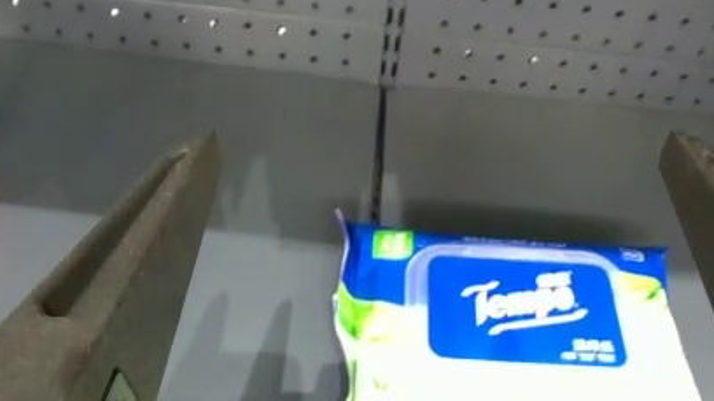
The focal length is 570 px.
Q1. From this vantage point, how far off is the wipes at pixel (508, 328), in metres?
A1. Approx. 0.28 m

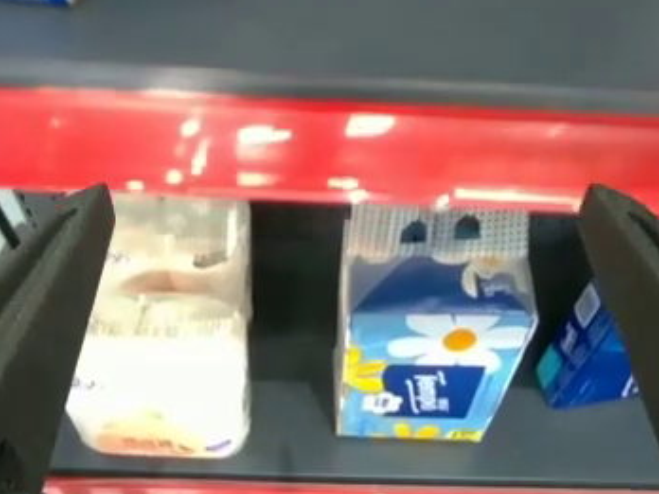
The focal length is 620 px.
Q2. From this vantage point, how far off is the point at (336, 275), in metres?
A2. Approx. 0.71 m

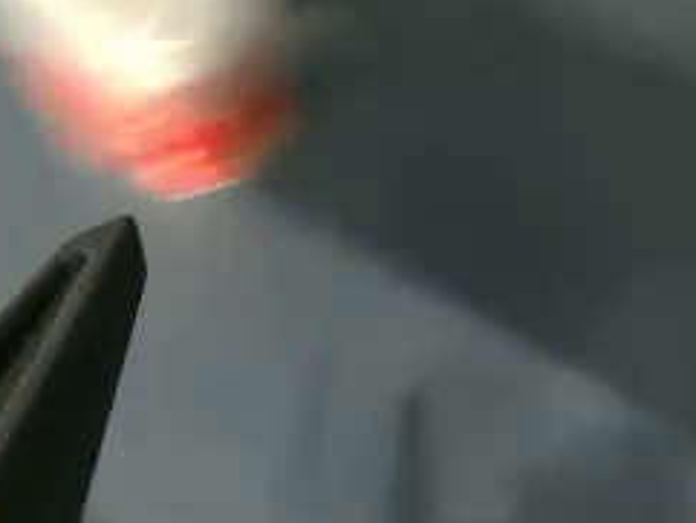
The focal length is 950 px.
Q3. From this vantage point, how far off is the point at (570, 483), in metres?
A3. Approx. 0.32 m

